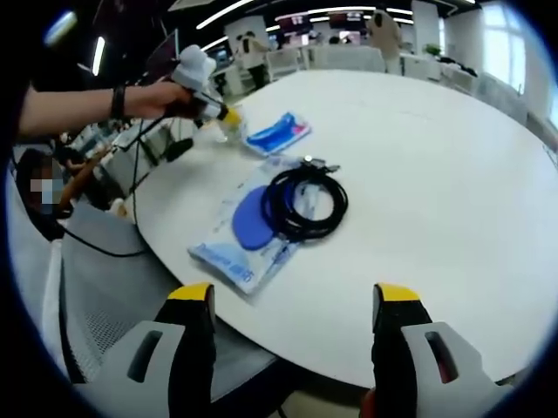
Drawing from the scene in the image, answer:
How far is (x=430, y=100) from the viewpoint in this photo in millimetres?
431

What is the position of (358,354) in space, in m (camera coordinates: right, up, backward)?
(0.065, -0.140, -0.119)

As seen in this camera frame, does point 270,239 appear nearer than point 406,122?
Yes

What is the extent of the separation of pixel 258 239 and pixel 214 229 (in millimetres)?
69

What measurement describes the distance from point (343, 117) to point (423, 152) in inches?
8.16

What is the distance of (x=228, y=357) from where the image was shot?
0.447 feet

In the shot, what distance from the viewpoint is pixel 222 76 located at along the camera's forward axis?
132.30 inches

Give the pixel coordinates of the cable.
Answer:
(301,205)

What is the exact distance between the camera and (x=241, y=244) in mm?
220

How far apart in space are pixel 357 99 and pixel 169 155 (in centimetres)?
58.8

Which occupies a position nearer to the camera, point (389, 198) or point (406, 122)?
point (389, 198)

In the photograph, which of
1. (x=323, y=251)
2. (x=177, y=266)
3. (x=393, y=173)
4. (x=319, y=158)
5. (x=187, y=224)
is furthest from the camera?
(x=319, y=158)

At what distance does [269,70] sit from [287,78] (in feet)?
7.203

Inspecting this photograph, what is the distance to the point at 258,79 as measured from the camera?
274.8 cm

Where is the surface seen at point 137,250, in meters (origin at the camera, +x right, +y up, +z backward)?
(-0.291, -0.088, -0.260)

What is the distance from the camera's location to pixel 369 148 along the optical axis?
30.2 cm

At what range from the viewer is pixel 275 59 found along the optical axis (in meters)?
2.293

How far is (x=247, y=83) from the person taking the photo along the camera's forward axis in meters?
3.257
